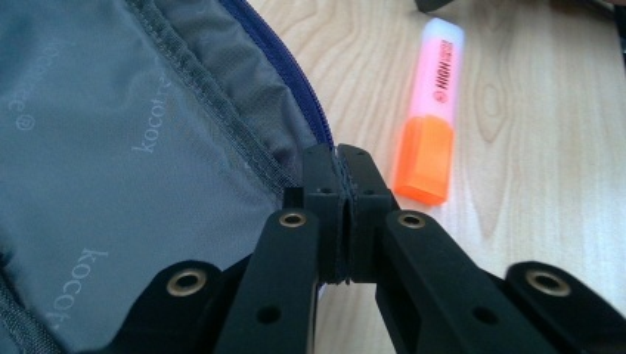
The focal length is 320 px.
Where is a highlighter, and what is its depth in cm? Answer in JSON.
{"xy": [427, 143], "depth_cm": 15.3}
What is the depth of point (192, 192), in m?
0.134
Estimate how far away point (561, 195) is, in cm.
17.5
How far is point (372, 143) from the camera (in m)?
0.164
